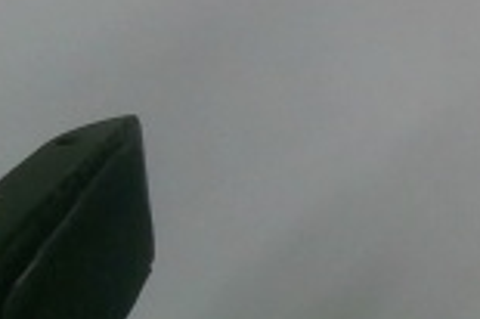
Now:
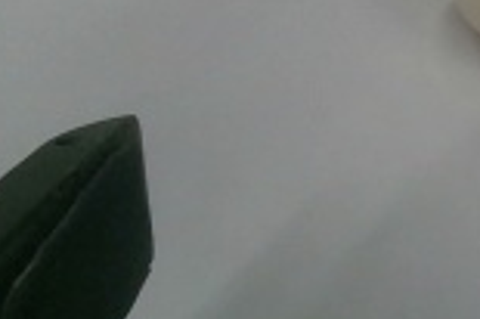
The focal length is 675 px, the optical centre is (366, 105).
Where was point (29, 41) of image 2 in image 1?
out of view
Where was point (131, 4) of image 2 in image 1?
out of view
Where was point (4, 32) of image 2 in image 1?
out of view
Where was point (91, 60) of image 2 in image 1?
out of view
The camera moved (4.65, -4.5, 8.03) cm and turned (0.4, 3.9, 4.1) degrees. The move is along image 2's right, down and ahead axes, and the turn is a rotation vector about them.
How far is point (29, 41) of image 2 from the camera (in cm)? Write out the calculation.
In image 1: out of view, so can't triangulate
Estimated depth: about 16.3 cm
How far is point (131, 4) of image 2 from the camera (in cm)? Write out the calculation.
In image 1: out of view, so can't triangulate
Estimated depth: about 17.4 cm
